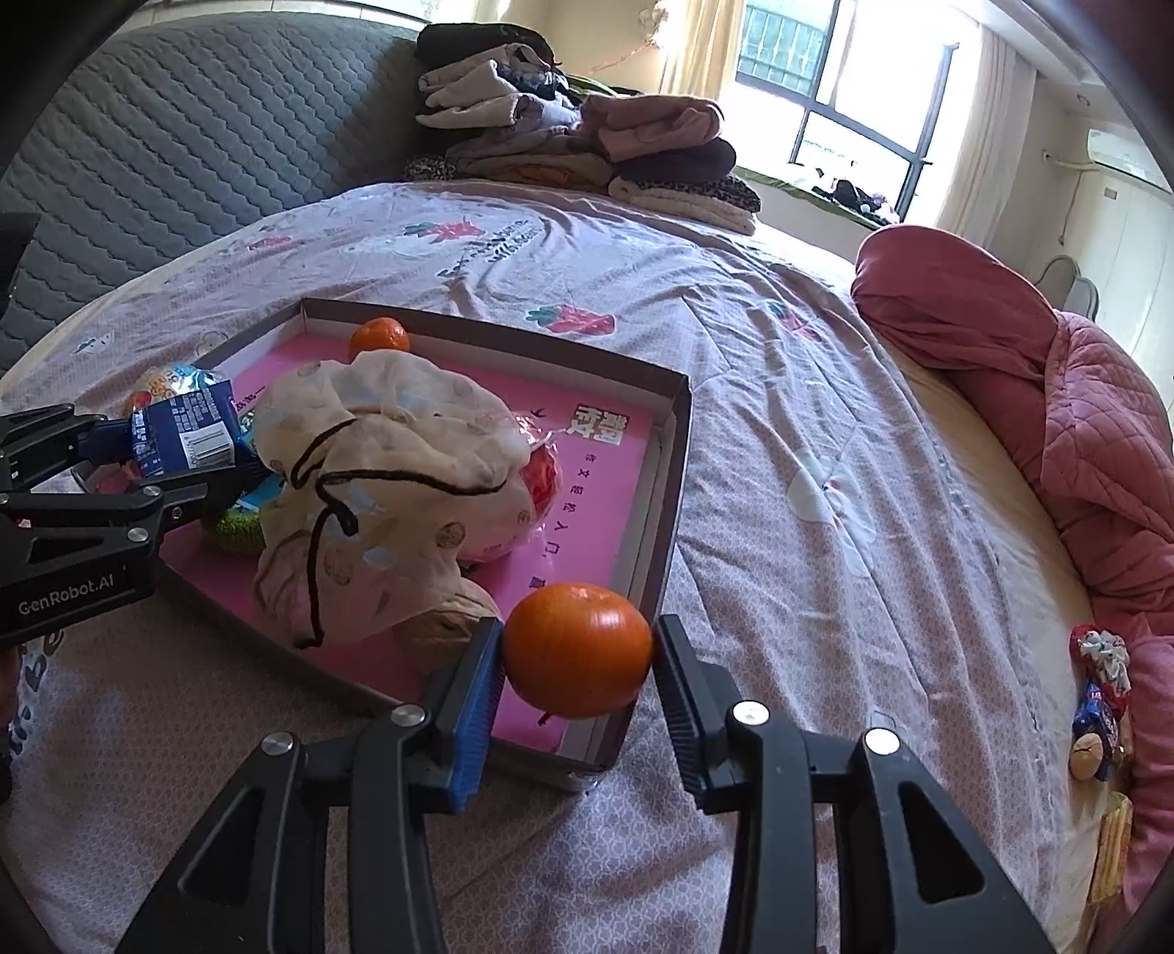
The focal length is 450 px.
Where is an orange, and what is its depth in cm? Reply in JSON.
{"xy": [577, 647], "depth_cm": 9.7}
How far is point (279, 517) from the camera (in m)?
0.121
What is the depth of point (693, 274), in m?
0.485
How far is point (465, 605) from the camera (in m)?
0.127
